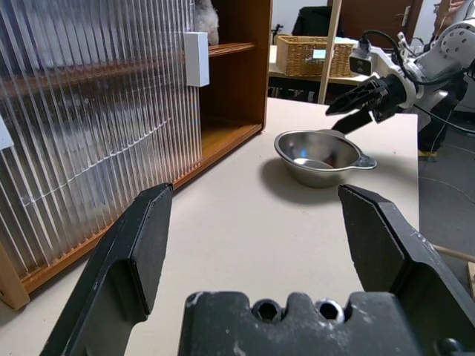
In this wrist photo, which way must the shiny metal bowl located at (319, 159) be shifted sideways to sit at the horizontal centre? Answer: left
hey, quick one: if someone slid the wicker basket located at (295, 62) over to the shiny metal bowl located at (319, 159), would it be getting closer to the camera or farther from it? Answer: closer
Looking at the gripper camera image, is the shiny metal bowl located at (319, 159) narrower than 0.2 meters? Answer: yes
